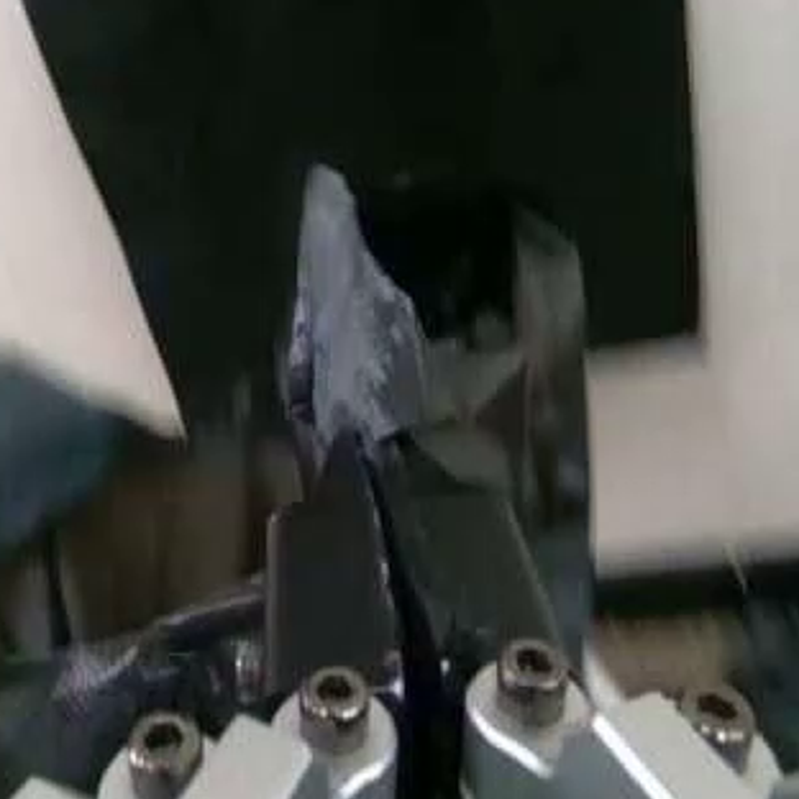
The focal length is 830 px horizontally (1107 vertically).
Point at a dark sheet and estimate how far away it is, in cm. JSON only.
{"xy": [367, 26], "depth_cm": 39.6}
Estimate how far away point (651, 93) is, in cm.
37.8
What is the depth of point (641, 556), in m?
0.56
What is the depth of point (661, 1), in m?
0.36
